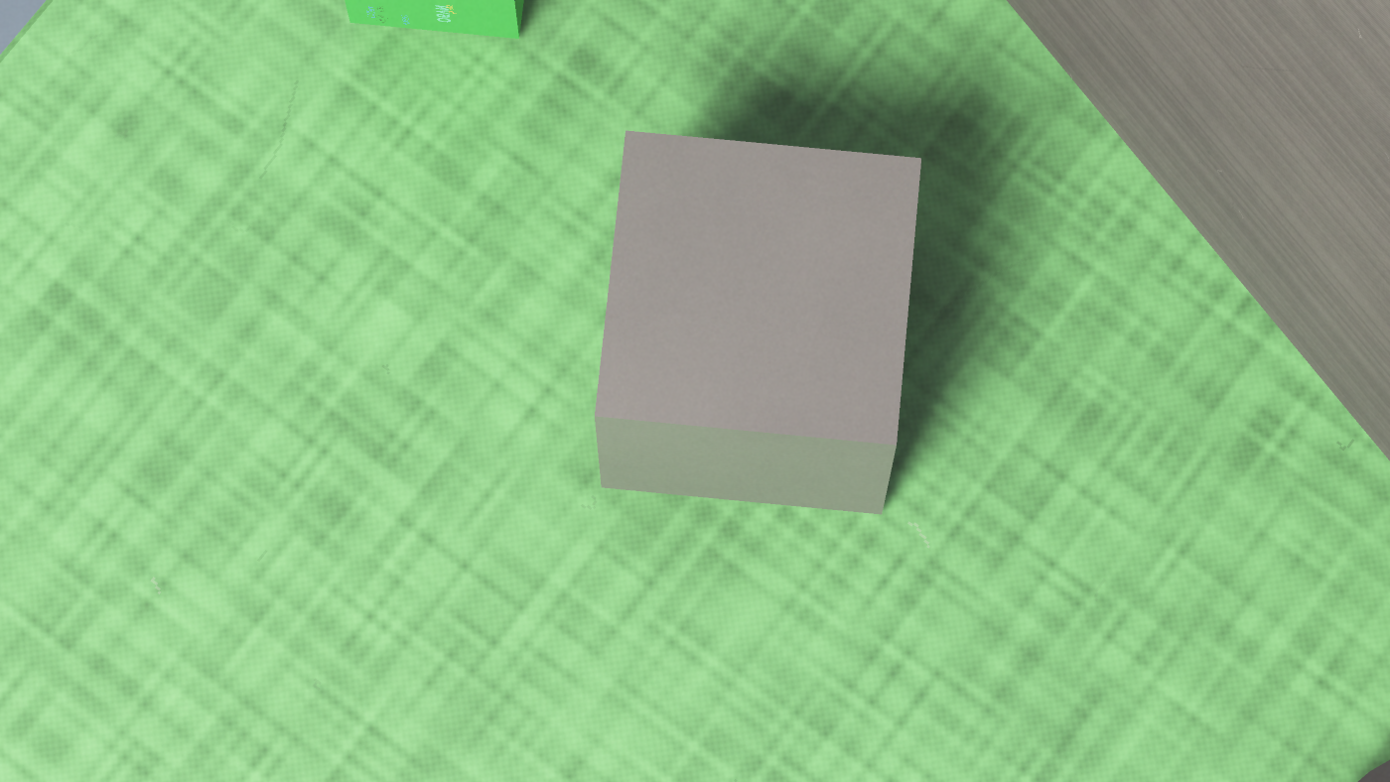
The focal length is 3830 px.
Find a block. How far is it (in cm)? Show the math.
Pixel: (756, 322)
Opposite edges: (606, 308), (905, 336)
Size in the image = sqrt((905 - 606)^2 + (336 - 308)^2) = 300 px
True size: about 5.9 cm
Depth = focal length * true size / size in the image = 3830 * 5.9 / 300 = 75.3 cm
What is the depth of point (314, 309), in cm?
81.0
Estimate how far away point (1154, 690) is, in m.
0.789
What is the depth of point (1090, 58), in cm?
80.4
